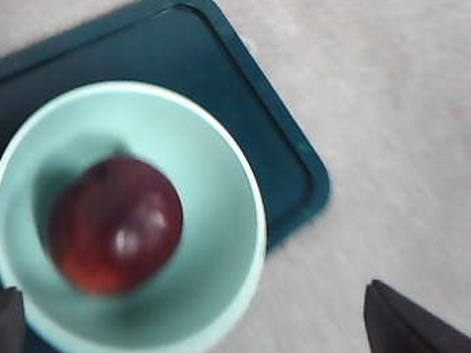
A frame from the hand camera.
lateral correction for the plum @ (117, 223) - Left
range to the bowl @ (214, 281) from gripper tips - 0.167 m
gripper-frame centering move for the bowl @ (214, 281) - 0.007 m right; 0.086 m down
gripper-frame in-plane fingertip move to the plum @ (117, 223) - 0.035 m left; 0.050 m down
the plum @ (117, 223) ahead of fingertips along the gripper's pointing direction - 0.131 m
